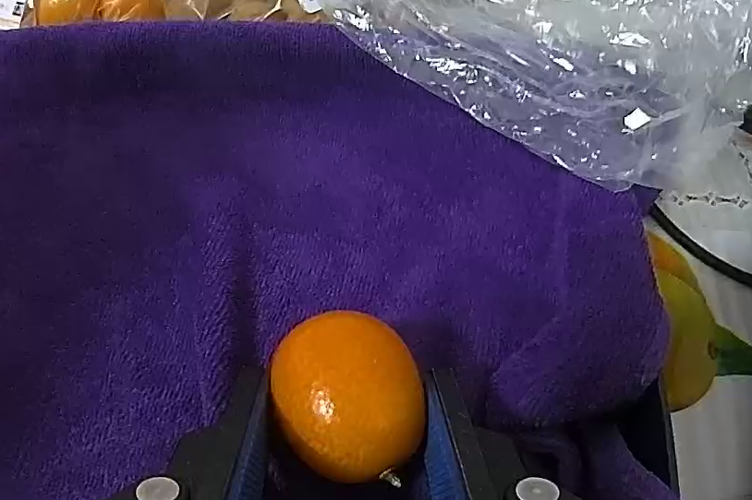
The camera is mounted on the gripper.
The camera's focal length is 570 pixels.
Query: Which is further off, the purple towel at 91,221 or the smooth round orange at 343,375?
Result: The purple towel
